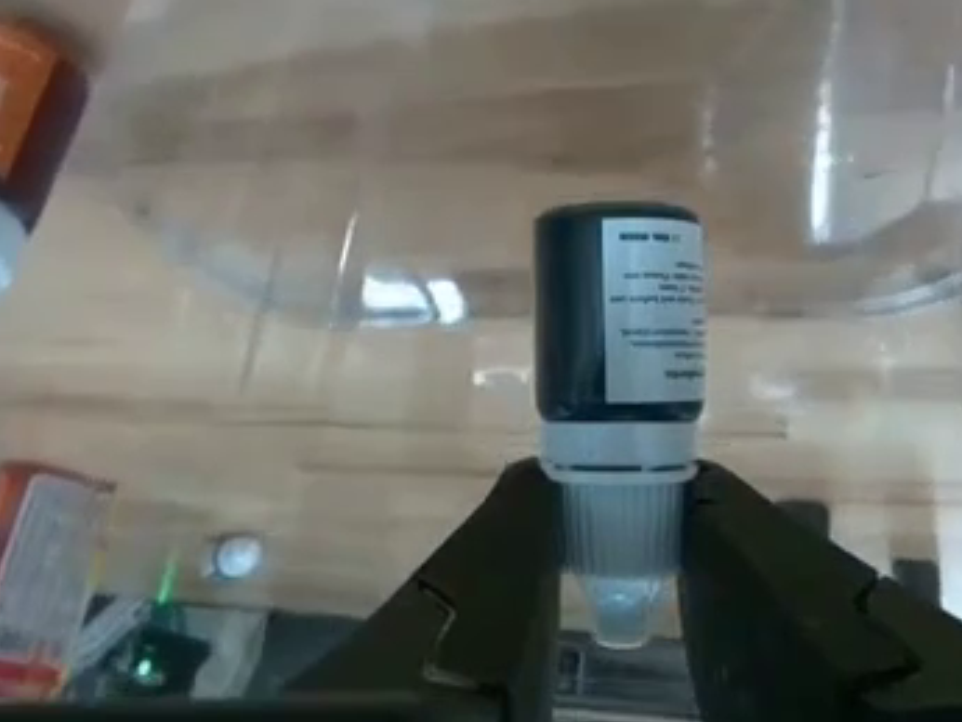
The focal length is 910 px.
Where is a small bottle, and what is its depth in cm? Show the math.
Position in the image: (617, 249)
Edges: (620, 204), (620, 648)
Span in the image = 648 − 204 = 444 px
Physical span ≈ 4.7 cm
Depth = focal length × physical span / span in the image = 910 × 4.7 / 444 = 9.6 cm
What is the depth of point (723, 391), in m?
0.203
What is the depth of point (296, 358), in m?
0.211
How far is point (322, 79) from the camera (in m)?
0.121
